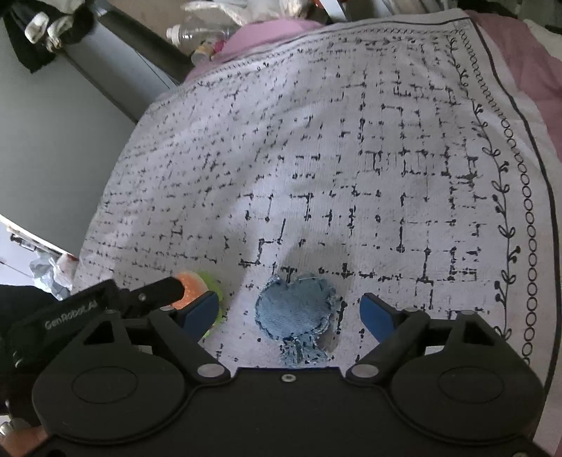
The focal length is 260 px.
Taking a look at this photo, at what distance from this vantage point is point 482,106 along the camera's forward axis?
19.7cm

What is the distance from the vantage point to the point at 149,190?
1.264 ft

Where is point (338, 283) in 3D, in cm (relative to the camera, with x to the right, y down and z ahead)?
(3.7, 3.8, 18.9)

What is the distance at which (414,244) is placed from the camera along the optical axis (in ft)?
0.58

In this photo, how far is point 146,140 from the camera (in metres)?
0.47

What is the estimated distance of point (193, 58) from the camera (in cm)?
62.5

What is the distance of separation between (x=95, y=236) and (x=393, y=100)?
55.2 cm

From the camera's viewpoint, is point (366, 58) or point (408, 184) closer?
point (408, 184)

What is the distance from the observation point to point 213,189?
300 millimetres

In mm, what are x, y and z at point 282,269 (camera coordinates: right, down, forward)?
(-5, 30, 212)

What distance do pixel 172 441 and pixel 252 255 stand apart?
7.93 inches

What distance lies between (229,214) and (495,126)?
28.7 cm

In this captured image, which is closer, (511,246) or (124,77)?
(511,246)

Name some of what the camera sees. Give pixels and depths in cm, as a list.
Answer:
- hamburger [191, 286]: 21.2 cm
- blue denim heart-shaped pouch [297, 313]: 17.8 cm

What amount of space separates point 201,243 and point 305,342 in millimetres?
153

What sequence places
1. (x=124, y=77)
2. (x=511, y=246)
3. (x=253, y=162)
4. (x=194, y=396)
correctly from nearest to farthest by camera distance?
1. (x=194, y=396)
2. (x=511, y=246)
3. (x=253, y=162)
4. (x=124, y=77)

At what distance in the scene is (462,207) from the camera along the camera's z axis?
17.0cm

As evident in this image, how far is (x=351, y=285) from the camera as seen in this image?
0.608 feet
